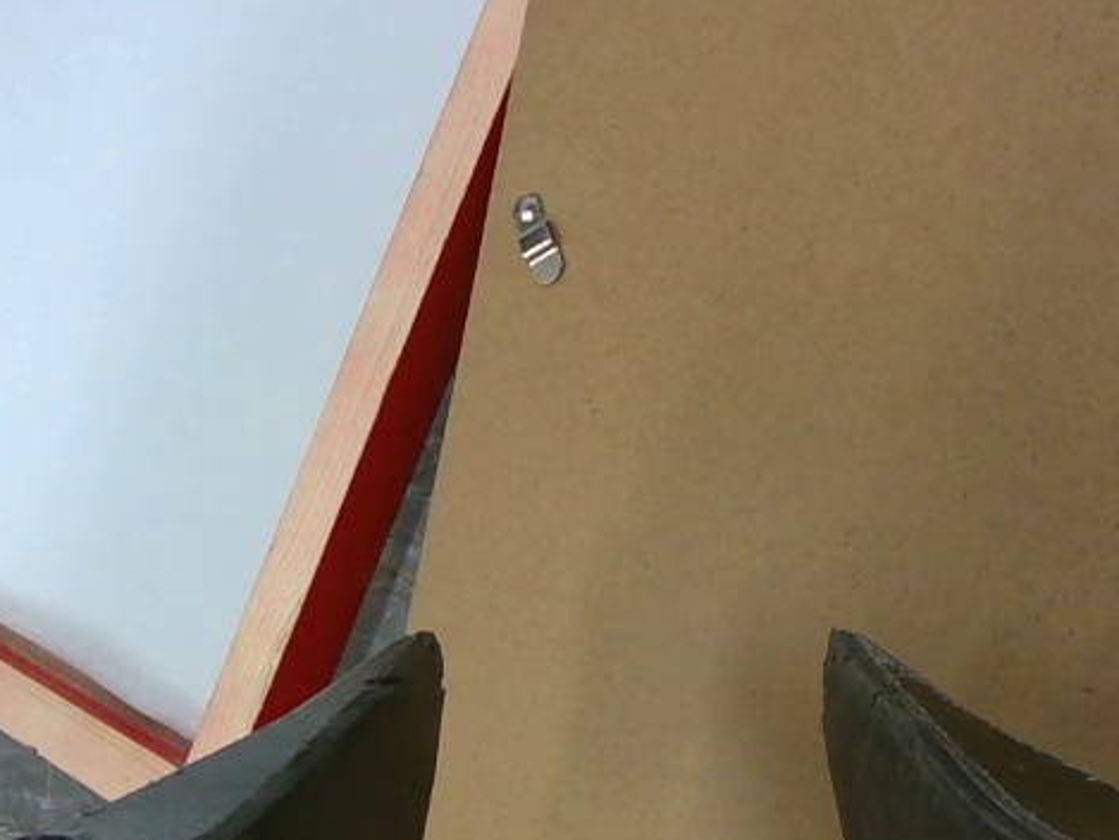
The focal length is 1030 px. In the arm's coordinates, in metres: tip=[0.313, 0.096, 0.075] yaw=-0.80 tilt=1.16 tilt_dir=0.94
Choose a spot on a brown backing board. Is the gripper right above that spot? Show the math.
Brown backing board: at (1062, 318)
Going straight down, the gripper lands at: (729, 685)
Gap right in the image ≈ 0.065 m
Gap up in the image ≈ 0.060 m
Image right, in the arm's axes = (cos(yaw), sin(yaw)) = (cos(-0.80), sin(-0.80)) = (0.697, -0.717)
Image up, in the arm's axes = (-sin(yaw), cos(yaw)) = (0.717, 0.697)
Move = gap right · image right + gap up · image up = 0.065 · (0.697, -0.717) + 0.060 · (0.717, 0.697) = (0.088, -0.005) m
New position = tip + move = (0.313, 0.096) + (0.088, -0.005) = (0.401, 0.091) m
Length of the move = √(0.088² + (-0.005)²) = 0.088 m
Lined up (within 0.02 m)? 0.088 ≥ 0.02, so no
